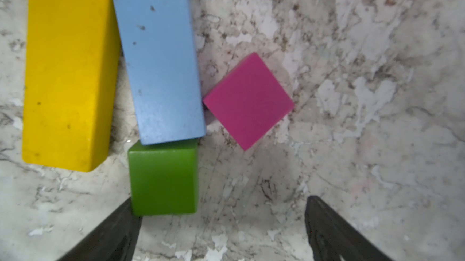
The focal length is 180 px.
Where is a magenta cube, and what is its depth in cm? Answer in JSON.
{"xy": [248, 101], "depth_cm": 7.8}
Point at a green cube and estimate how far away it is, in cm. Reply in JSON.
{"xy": [162, 164], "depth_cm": 8.0}
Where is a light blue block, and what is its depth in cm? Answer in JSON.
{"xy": [152, 6], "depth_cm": 7.1}
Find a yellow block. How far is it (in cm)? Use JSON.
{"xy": [73, 36], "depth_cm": 7.1}
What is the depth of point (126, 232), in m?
0.09
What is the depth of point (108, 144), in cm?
9.0
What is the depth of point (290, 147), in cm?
9.9
